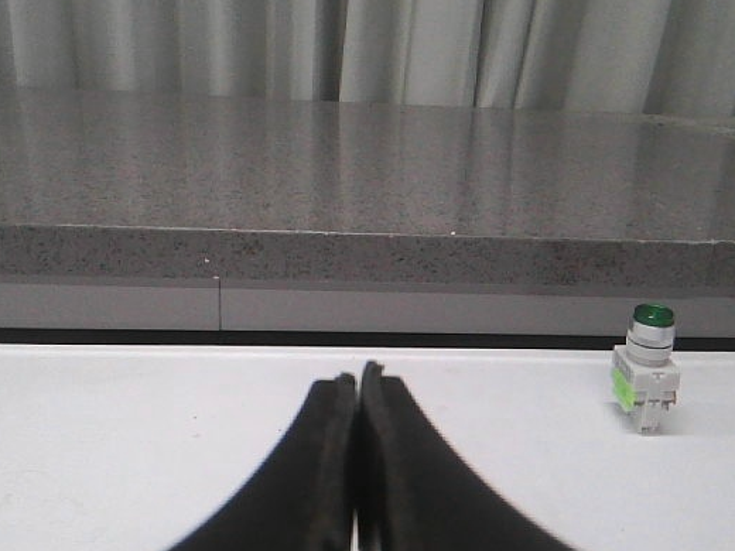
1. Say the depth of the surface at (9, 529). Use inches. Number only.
13.9
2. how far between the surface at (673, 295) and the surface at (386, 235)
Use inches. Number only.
9.1
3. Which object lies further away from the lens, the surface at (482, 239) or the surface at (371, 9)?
surface at (371, 9)
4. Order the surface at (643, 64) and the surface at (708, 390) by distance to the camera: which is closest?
surface at (708, 390)
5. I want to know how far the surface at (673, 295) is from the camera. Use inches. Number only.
21.5
